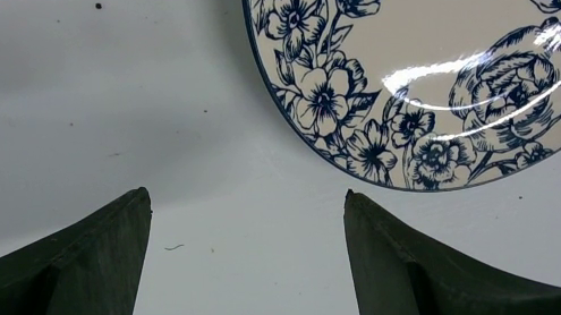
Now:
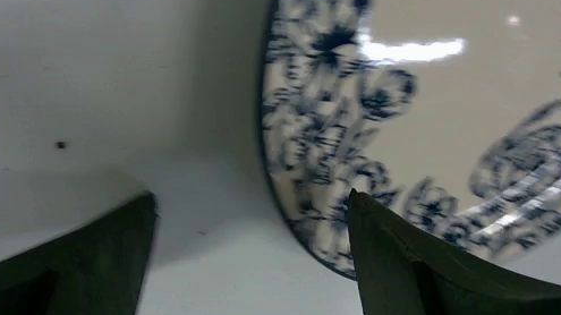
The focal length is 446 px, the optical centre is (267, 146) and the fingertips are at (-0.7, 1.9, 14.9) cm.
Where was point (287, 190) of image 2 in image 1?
[270, 58]
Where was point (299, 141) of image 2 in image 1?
[281, 18]
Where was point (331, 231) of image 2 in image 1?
[312, 112]
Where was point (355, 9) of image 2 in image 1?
out of view
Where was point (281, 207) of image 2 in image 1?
[265, 72]
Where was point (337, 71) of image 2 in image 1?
out of view
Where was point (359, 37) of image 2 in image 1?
out of view
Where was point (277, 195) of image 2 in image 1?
[262, 61]
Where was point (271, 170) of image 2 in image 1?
[255, 34]
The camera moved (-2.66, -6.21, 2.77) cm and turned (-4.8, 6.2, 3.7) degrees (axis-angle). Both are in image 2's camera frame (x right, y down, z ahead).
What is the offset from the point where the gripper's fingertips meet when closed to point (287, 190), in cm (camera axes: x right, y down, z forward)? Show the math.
In image 1: (270, 58)
Lens distortion: small
Without the rotation = (270, 58) rotated by (4.8, -6.2, -3.7) degrees = (214, 19)
Shift in y = 19 − 190 = -171 px
Pixels from centre = 19 − 146 = -127 px
Depth = (focal length × move down − pixels from centre × move ahead) ÷ shift = (446 × (-6.21) − (-127) × 2.77) ÷ (-171) = (-2769.66 − (-351.79)) ÷ (-171) = -2417.87 ÷ (-171) = 14.1 cm
Right of the camera = (x − centre x) × depth ÷ focal length = (287 − 267) × 14.1 ÷ 446 = 0.6 cm
Down from the camera = (y − centre y) × depth ÷ focal length = (190 − 146) × 14.1 ÷ 446 = 1.4 cm
From the fingertips = (right, down, depth) − fingertips = (0.6, 1.4, 14.1) − (-0.7, 1.9, 14.9) = (1.3, -0.5, -0.8) cm
Between the fingers? yes
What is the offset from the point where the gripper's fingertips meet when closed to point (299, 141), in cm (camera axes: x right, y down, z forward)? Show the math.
In image 1: (281, 18)
Lens distortion: small
Without the rotation = (281, 18) rotated by (4.8, -6.2, -3.7) degrees = (223, -23)
Shift in y = -23 − 141 = -164 px
Pixels from centre = -23 − 146 = -169 px
Depth = (focal length × move down − pixels from centre × move ahead) ÷ shift = (446 × (-6.21) − (-169) × 2.77) ÷ (-164) = (-2769.66 − (-468.13)) ÷ (-164) = -2301.53 ÷ (-164) = 14.0 cm
Right of the camera = (x − centre x) × depth ÷ focal length = (299 − 267) × 14.0 ÷ 446 = 1.0 cm
Down from the camera = (y − centre y) × depth ÷ focal length = (141 − 146) × 14.0 ÷ 446 = -0.2 cm
From the fingertips = (right, down, depth) − fingertips = (1.0, -0.2, 14.0) − (-0.7, 1.9, 14.9) = (1.7, -2.1, -0.9) cm
Between the fingers? no
